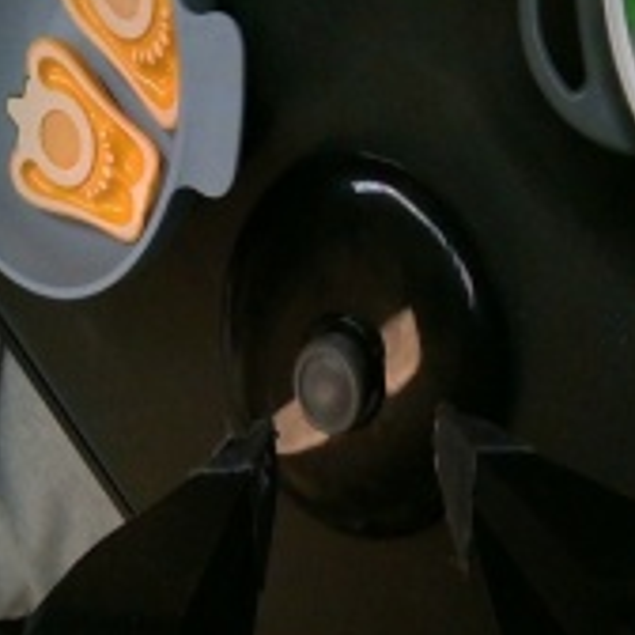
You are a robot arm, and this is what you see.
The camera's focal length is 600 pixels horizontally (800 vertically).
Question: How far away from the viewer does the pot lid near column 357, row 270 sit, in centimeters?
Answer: 20.8 cm from the camera.

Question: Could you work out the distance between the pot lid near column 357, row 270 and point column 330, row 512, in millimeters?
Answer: Around 75 mm.

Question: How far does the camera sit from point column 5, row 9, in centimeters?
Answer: Roughly 23.2 cm from the viewpoint.

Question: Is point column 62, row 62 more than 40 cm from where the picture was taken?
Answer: nope

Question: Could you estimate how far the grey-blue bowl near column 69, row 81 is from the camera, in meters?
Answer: About 0.222 m from the camera.

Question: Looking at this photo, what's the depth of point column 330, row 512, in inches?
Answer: The depth is 9.2 in.

